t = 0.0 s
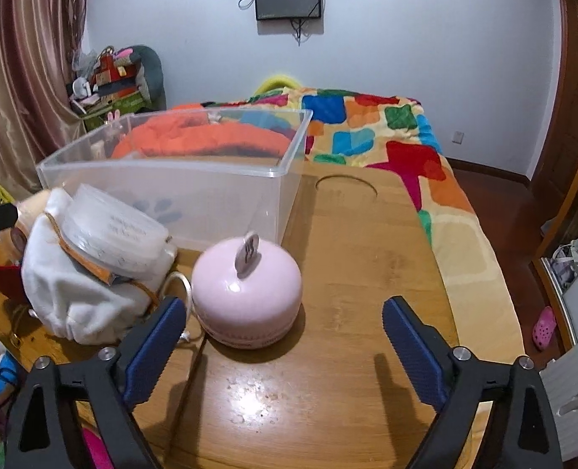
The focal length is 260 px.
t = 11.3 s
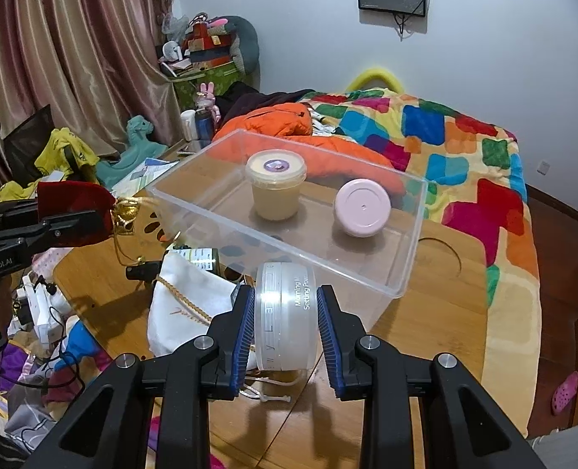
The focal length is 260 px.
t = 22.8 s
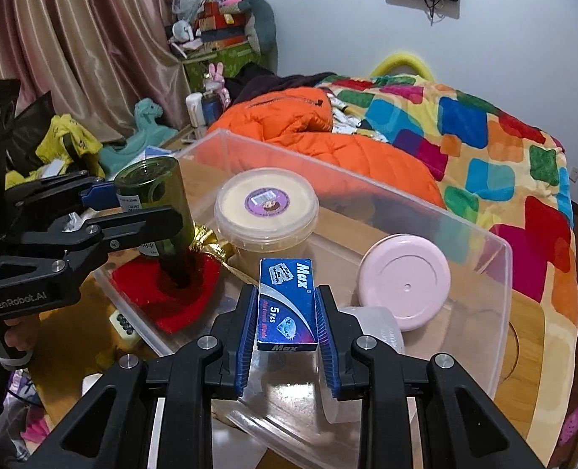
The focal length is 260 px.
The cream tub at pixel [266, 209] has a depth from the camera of 6.4 inches.
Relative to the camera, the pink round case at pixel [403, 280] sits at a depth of 5.6 inches.
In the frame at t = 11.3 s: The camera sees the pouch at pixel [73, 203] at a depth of 5.5 inches.
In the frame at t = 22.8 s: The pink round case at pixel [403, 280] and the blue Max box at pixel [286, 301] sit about 2.9 inches from each other.
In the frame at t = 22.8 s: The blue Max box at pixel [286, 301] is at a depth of 4.6 inches.
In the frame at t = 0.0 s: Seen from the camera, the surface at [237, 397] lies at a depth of 4.4 inches.
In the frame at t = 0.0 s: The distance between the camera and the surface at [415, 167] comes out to 21.1 inches.
